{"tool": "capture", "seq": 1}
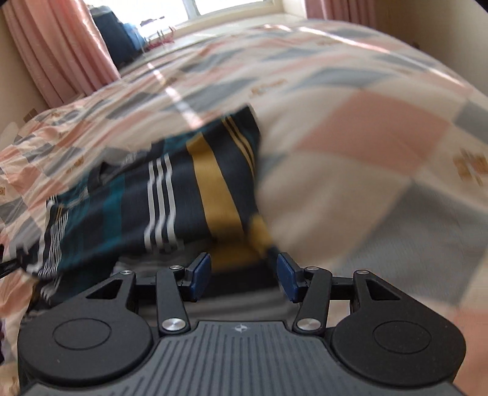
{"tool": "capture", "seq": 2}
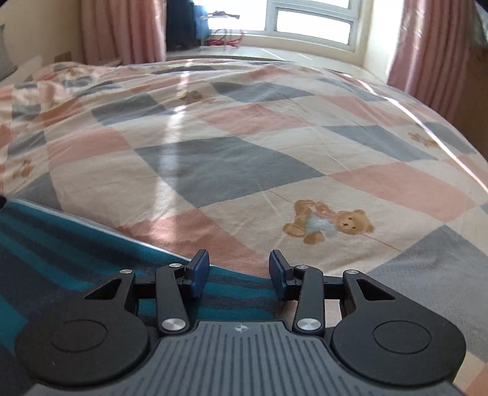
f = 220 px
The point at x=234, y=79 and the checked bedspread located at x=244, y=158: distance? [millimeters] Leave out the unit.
329
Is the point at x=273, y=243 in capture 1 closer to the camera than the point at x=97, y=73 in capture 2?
yes
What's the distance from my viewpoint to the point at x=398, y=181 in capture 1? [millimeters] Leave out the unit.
191
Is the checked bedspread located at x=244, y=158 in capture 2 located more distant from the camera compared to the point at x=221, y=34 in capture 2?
no
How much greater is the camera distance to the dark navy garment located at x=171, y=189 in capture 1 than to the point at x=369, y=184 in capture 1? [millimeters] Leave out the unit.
56
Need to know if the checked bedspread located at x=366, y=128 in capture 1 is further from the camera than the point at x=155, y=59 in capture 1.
no
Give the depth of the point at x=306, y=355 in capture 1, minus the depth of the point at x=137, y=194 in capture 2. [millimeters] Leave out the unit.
-175
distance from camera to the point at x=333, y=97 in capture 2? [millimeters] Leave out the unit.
422
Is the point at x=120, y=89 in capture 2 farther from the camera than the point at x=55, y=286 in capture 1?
yes
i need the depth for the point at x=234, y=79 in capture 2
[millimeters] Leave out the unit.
479
